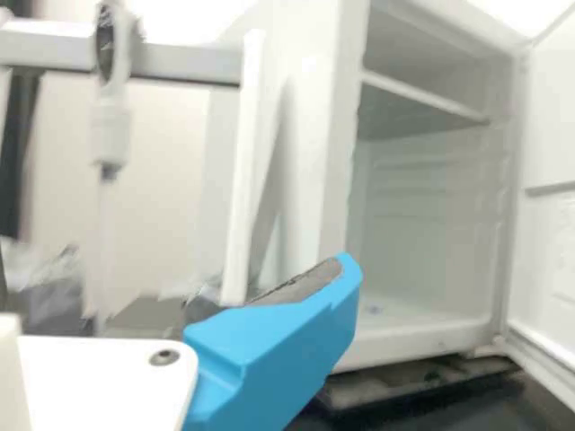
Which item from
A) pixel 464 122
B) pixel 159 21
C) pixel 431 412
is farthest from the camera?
pixel 159 21

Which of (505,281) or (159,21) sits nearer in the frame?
(505,281)

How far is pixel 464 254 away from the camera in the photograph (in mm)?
484

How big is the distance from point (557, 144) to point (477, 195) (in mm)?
106

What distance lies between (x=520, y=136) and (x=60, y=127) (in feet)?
3.67

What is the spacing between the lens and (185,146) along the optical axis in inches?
45.46

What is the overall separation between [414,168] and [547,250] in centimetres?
19.8

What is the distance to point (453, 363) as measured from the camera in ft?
1.37

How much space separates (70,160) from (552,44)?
113.2cm

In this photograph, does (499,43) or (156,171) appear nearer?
(499,43)

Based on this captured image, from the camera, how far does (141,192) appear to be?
1.14 metres

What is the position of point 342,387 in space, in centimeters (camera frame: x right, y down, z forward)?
(4.6, 15.3, 35.0)

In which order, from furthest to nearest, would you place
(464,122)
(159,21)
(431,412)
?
(159,21), (464,122), (431,412)

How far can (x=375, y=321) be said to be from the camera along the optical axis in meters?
0.41

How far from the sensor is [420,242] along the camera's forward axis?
0.52m

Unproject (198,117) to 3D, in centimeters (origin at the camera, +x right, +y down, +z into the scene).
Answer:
(-27.3, -28.9, 115.6)

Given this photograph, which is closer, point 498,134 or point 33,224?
point 498,134

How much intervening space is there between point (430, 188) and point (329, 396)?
0.996 ft

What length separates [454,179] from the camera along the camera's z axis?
0.49 metres

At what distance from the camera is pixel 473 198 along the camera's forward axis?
0.47 metres

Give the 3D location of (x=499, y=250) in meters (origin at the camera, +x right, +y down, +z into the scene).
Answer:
(0.234, 0.040, 0.442)

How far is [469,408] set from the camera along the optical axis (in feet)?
1.26

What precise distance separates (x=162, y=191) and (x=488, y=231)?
926 millimetres
